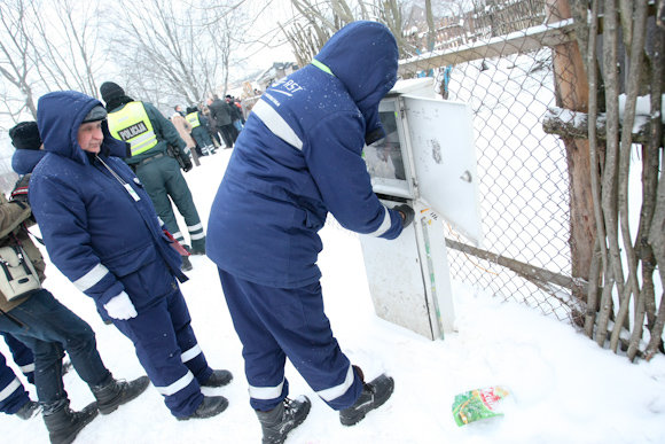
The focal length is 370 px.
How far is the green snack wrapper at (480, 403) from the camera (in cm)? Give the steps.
Opposite edges: (451, 410), (508, 394)
Real size: about 29.1 cm
Size in pixels = sqrt((508 - 451)^2 + (410 - 394)^2) = 59 px
Distance = focal length * real size / size in pixels = 370 * 29.1 / 59 = 182.5 cm
